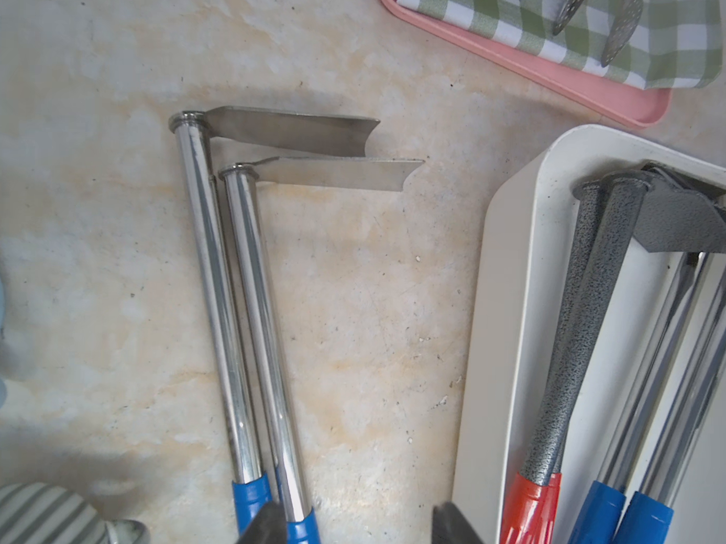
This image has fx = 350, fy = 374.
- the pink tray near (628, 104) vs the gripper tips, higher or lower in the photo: Higher.
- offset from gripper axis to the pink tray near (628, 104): Right by 274 millimeters, up by 98 millimeters.
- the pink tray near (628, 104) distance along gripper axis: 323 millimeters.
